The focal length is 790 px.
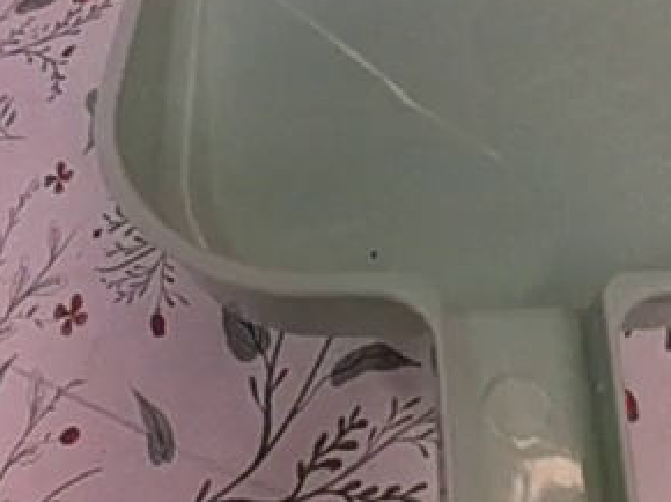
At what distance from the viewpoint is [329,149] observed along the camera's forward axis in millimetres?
155

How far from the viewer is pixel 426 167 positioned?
15.1 centimetres

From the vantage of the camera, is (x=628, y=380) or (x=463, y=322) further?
(x=628, y=380)

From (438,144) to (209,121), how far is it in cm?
4.7

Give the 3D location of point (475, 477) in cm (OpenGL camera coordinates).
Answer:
(1.9, -3.2, -10.6)

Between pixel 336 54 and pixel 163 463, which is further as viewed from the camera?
pixel 163 463

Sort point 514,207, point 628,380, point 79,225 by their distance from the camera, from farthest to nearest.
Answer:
point 79,225
point 628,380
point 514,207

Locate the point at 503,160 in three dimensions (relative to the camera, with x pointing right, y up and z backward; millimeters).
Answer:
(32, 17, -150)

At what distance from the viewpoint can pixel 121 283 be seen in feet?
0.872

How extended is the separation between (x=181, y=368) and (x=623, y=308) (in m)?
0.171

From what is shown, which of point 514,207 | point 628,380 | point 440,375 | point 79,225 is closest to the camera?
point 440,375

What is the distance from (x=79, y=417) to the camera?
0.836ft

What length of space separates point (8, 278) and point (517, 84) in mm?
209

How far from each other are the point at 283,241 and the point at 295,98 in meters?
0.030

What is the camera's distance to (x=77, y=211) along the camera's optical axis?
281 mm

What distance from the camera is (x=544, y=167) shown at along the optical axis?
149 mm

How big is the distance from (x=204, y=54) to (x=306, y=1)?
25 millimetres

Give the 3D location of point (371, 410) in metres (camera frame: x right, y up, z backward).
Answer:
(0.010, -0.047, -0.229)

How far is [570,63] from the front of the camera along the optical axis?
0.154m

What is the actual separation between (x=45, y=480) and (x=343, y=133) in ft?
0.566

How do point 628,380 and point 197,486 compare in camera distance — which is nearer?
point 628,380

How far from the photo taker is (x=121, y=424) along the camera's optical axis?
0.250 m

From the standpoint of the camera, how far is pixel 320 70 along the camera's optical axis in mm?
160
